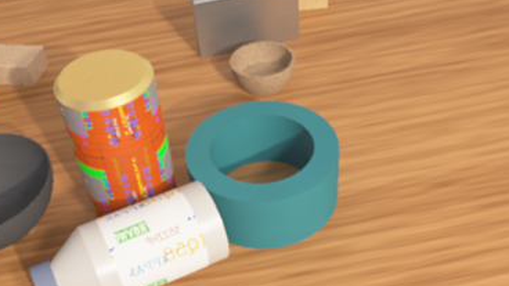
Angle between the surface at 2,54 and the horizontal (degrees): 0
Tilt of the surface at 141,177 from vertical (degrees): 0
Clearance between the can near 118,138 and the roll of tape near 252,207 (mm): 11
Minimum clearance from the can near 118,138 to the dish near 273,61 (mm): 121
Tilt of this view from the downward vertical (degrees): 50
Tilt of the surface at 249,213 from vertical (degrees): 0
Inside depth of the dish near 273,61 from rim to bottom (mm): 19
